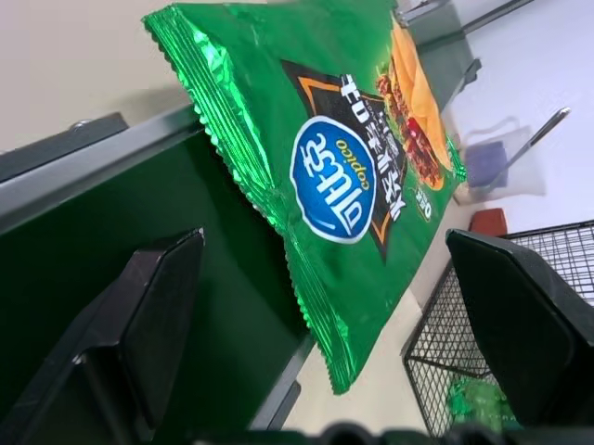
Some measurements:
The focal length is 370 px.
Query: Is point x=290, y=145 more distant from the camera than 5 cm? Write 1 for yes and 0 for no.
Result: 1
Query: Is point x=462, y=240 farther from the camera than point x=329, y=202, or is it the other way around? Reply in plain English.
Result: Point x=329, y=202, I'd say.
Query: how far away is point x=524, y=329 from point x=298, y=142
Measure in cm. Reply in plain English.
Result: It comes to 8.5 cm.
